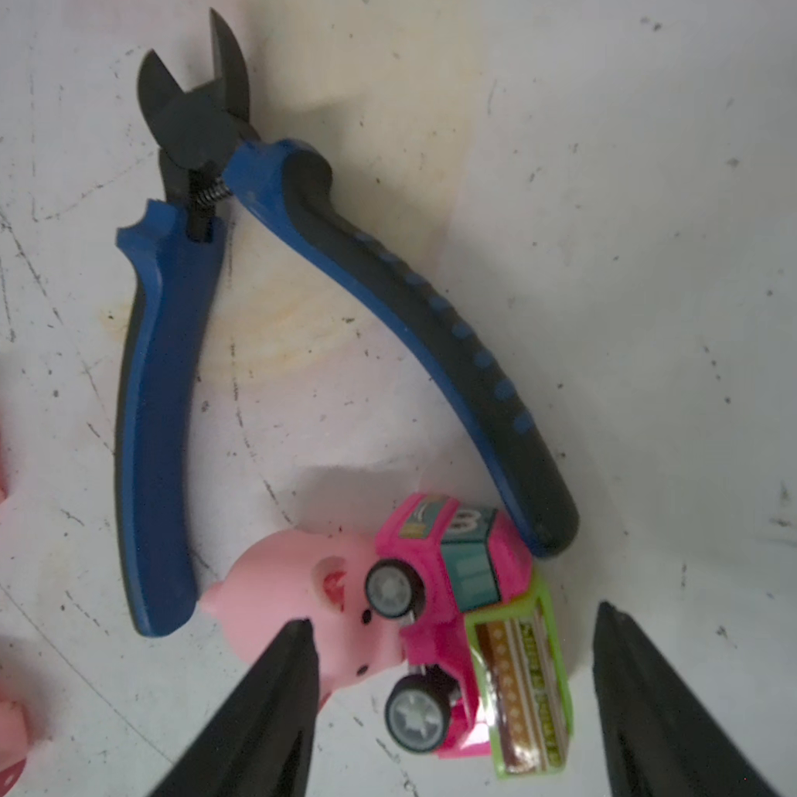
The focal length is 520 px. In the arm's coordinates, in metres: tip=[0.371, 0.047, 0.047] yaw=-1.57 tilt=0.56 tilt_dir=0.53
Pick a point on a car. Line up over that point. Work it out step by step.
Car: pixel (471, 635)
Going straight down, the gripper lands at: (464, 627)
Gap right in the image ≈ 0.001 m
Gap up in the image ≈ -0.001 m
Image right, in the arm's axes = (cos(yaw), sin(yaw)) = (cos(-1.57), sin(-1.57)) = (0.001, -1.000)
Image up, in the arm's axes = (-sin(yaw), cos(yaw)) = (1.000, 0.001)
Move = gap right · image right + gap up · image up = 0.001 · (0.001, -1.000) + (-0.001) · (1.000, 0.001) = (-0.001, -0.001) m
Target = tip + move = (0.371, 0.047) + (-0.001, -0.001) = (0.370, 0.046) m
Length of the move = √((-0.001)² + (-0.001)²) = 0.001 m
Lined up before moving (within 0.02 m)? 0.001 < 0.02, so yes
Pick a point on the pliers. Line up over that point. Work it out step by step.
Pliers: pixel (369, 270)
Going straight down, the gripper lands at: (464, 627)
Gap right in the image ≈ -0.023 m
Gap up in the image ≈ 0.066 m
Image right, in the arm's axes = (cos(yaw), sin(yaw)) = (cos(-1.57), sin(-1.57)) = (0.001, -1.000)
Image up, in the arm's axes = (-sin(yaw), cos(yaw)) = (1.000, 0.001)
Move = gap right · image right + gap up · image up = -0.023 · (0.001, -1.000) + 0.066 · (1.000, 0.001) = (0.066, 0.023) m
Target = tip + move = (0.371, 0.047) + (0.066, 0.023) = (0.437, 0.070) m
Length of the move = √(0.066² + 0.023²) = 0.070 m
Lined up before moving (within 0.02 m)? 0.070 ≥ 0.02, so no
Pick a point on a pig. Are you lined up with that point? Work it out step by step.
Pig: pixel (302, 601)
Going straight down, the gripper lands at: (464, 627)
Gap right in the image ≈ -0.037 m
Gap up in the image ≈ -0.001 m
Image right, in the arm's axes = (cos(yaw), sin(yaw)) = (cos(-1.57), sin(-1.57)) = (0.001, -1.000)
Image up, in the arm's axes = (-sin(yaw), cos(yaw)) = (1.000, 0.001)
Move = gap right · image right + gap up · image up = -0.037 · (0.001, -1.000) + (-0.001) · (1.000, 0.001) = (-0.001, 0.037) m
Target = tip + move = (0.371, 0.047) + (-0.001, 0.037) = (0.370, 0.084) m
Length of the move = √((-0.001)² + 0.037²) = 0.037 m
Lined up (within 0.02 m)? 0.037 ≥ 0.02, so no
